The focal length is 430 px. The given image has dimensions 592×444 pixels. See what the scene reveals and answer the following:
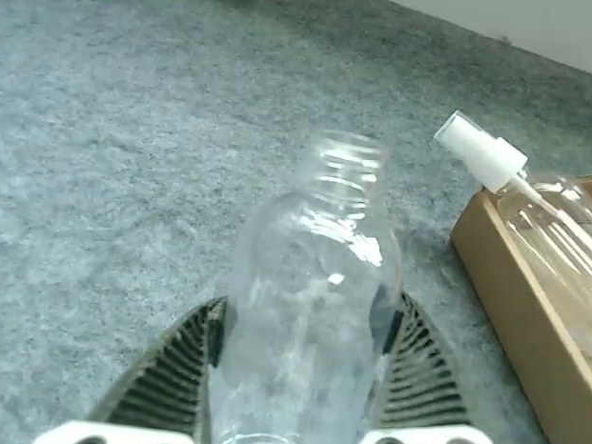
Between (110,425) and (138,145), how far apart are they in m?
0.218

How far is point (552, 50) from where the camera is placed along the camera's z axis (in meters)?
0.376

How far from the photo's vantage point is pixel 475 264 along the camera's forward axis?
223 millimetres

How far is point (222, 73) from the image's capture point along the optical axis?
0.319m

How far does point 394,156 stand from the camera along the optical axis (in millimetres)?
287

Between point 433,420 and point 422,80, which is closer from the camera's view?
point 433,420

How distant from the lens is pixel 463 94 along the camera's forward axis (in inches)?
13.24

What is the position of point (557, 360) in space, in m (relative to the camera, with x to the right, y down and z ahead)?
(0.106, 0.056, 0.172)

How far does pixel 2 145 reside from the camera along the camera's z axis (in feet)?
0.838

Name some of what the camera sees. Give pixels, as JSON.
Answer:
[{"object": "clear uncapped bottle", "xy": [315, 278]}]

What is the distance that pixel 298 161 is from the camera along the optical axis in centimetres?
27.5

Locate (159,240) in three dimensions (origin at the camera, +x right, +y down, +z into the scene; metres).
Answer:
(-0.072, 0.010, 0.230)

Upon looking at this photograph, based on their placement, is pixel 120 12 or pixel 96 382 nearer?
pixel 96 382

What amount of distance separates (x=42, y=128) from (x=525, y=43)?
1.289 feet

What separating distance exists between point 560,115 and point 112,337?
0.349 metres

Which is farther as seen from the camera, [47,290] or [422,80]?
[422,80]

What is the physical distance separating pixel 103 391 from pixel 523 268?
18.9 centimetres

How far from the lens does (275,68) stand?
1.085 ft
